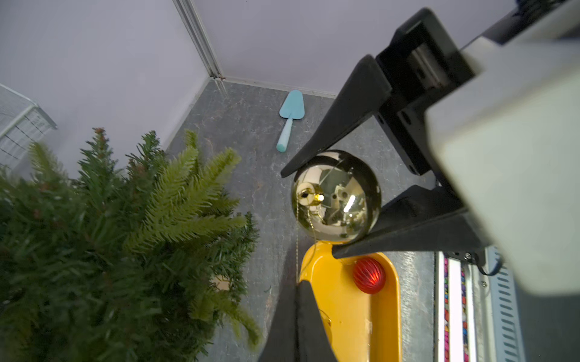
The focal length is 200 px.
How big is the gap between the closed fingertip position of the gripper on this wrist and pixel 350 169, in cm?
6.5

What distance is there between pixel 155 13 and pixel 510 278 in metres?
0.957

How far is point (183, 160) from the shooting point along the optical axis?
0.203 m

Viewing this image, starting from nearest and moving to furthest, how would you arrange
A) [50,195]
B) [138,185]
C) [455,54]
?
[455,54] < [50,195] < [138,185]

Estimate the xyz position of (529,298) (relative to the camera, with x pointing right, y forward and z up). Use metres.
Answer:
(0.437, 0.375, -0.209)

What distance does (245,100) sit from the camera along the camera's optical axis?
2.122 feet

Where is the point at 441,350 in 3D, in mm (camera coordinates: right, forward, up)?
(260, 356, -283)

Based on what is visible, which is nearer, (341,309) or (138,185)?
(138,185)

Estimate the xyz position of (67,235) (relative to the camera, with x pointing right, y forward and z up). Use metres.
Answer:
(-0.163, 0.147, -0.039)

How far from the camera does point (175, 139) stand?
0.603 m

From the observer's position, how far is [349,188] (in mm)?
108

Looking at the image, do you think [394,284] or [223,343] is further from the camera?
[223,343]

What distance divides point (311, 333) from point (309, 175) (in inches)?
2.80

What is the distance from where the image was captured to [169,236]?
0.196 meters

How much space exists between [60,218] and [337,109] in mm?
199

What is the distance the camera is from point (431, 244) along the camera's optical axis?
98 mm

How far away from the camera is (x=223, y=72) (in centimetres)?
71.3

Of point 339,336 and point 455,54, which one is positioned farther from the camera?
point 339,336

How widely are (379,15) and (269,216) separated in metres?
0.491

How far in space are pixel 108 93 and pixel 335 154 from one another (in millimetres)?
565

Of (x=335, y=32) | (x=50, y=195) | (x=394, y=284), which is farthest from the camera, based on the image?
(x=335, y=32)

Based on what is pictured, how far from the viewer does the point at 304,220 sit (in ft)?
0.385

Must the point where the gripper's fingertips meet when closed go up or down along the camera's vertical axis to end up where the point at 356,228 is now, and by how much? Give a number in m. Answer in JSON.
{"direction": "up", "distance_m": 0.025}

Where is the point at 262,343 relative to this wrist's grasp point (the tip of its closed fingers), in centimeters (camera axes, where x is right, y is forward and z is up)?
(-5.5, 27.8, -23.3)

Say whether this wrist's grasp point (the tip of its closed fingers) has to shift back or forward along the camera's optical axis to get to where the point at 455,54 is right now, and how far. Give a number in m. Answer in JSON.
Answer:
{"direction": "back", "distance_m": 0.017}

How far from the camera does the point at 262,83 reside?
67.4 cm

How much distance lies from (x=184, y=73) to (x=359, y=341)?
0.778m
